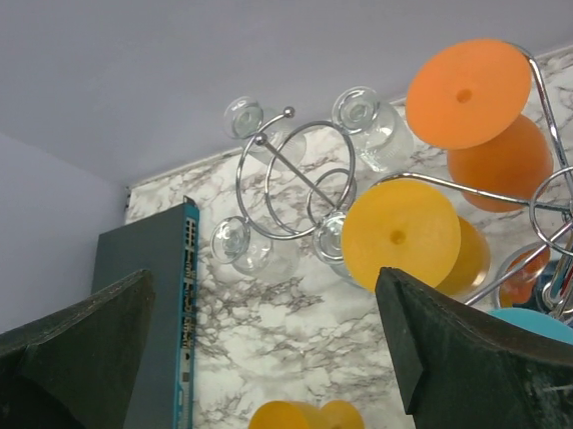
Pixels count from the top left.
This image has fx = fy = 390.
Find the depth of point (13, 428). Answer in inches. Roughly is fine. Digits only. 3
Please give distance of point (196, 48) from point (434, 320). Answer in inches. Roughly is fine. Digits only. 24
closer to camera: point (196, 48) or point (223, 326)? point (196, 48)
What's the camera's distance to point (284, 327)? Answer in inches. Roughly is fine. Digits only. 26
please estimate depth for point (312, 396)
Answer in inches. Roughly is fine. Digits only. 23
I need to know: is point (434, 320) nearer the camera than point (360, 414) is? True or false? true
